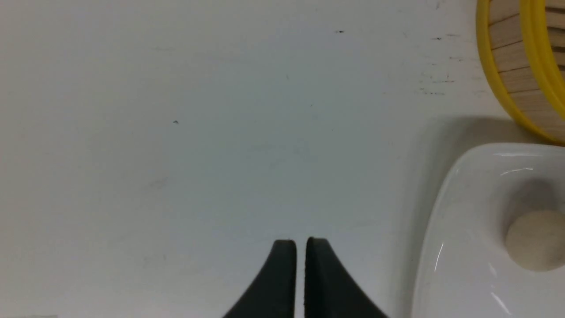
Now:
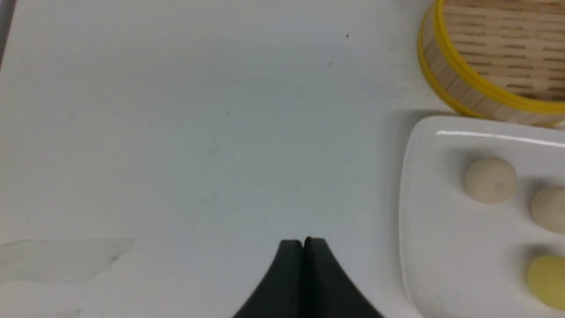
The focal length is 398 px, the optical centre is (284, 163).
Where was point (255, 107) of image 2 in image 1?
[224, 115]
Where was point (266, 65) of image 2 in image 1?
[240, 38]
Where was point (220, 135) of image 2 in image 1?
[171, 161]
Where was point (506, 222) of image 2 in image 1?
[548, 279]
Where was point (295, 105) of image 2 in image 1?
[284, 111]
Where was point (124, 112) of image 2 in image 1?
[13, 125]
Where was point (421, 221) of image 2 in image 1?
[445, 283]
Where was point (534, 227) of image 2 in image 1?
out of view
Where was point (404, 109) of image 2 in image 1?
[444, 115]
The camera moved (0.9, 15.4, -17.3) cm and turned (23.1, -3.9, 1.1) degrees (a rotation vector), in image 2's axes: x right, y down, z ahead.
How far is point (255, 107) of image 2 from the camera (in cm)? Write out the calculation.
Match in image 1: (224, 115)
Lens distortion: small
Corrected for the turn = (224, 115) rotated by (-23.1, 3.9, -1.1) degrees = (251, 280)
Disparity in y = 280 - 107 = 173 px
Pixels from centre = 280 - 163 = 117 px
Depth = (focal length * move down - pixels from centre * move ahead) / disparity = (398 * 15.4 - 117 * (-17.3)) / 173 = (6129.2 - (-2024.1)) / 173 = 8153.3 / 173 = 47.1 cm
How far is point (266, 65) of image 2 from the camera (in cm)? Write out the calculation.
Match in image 1: (240, 38)
Lens distortion: small
Corrected for the turn = (240, 38) rotated by (-23.1, 3.9, -1.1) degrees = (268, 203)
Disparity in y = 203 - 65 = 138 px
Pixels from centre = 203 - 163 = 40 px
Depth = (focal length * move down - pixels from centre * move ahead) / disparity = (398 * 15.4 - 40 * (-17.3)) / 138 = (6129.2 - (-692)) / 138 = 6821.2 / 138 = 49.4 cm
